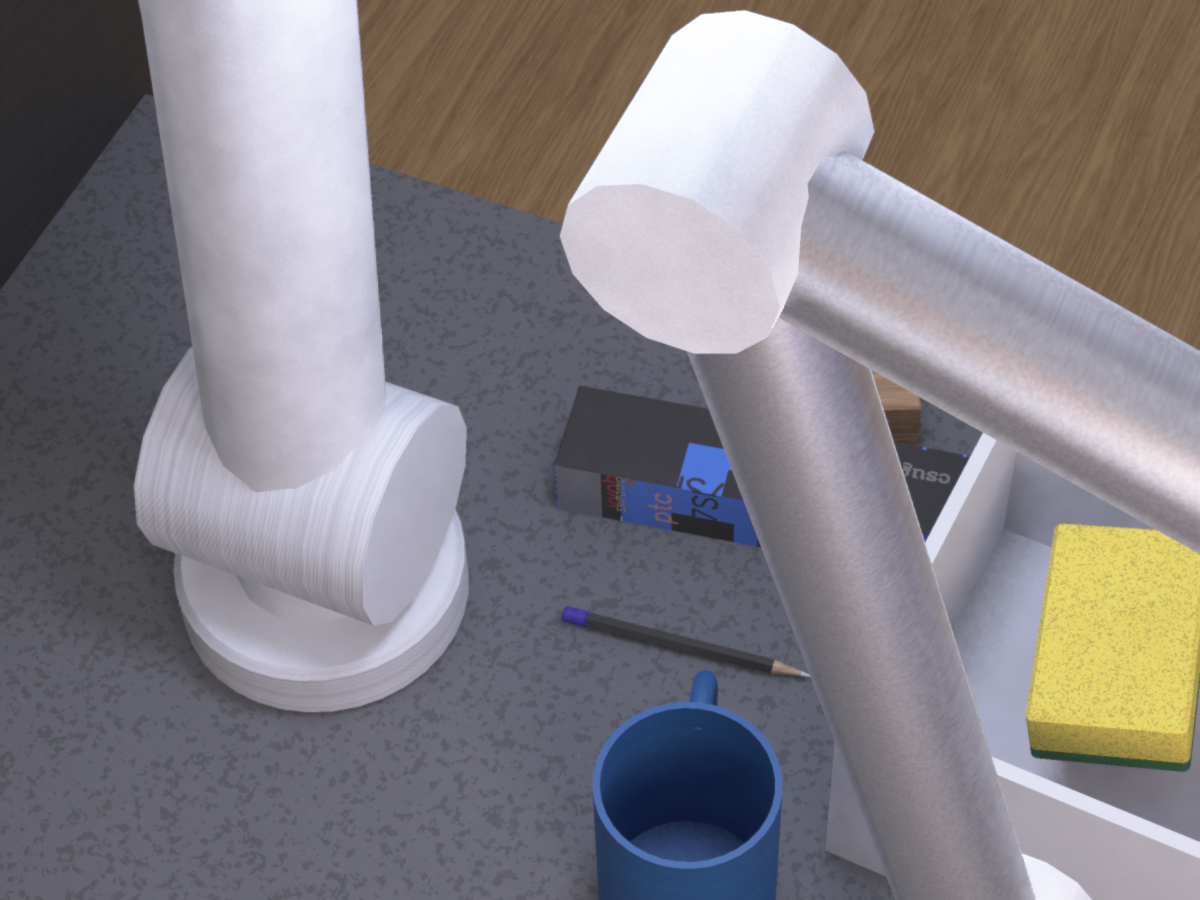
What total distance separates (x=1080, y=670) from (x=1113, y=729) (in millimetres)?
30

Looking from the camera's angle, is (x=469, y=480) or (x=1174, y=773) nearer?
(x=1174, y=773)

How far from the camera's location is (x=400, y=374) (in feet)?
4.349

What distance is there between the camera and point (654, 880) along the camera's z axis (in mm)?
1057

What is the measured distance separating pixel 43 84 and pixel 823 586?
73.7 centimetres

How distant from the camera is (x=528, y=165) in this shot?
2438 millimetres

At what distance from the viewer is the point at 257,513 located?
3.691 ft

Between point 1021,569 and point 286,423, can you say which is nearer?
point 286,423

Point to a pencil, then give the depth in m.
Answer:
[677,642], 1.217 m

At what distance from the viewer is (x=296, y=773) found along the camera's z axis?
1189 millimetres

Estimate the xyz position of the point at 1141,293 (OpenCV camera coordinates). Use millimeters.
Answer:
(479, -139, 2327)

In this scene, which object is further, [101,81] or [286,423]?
[101,81]

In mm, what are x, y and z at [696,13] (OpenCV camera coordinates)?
(94, -424, 2552)

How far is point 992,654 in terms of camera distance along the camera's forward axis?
1.214m

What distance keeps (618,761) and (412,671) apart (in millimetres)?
148

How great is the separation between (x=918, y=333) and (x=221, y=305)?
0.468m

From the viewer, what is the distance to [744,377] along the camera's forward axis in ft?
2.202

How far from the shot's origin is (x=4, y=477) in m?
1.293
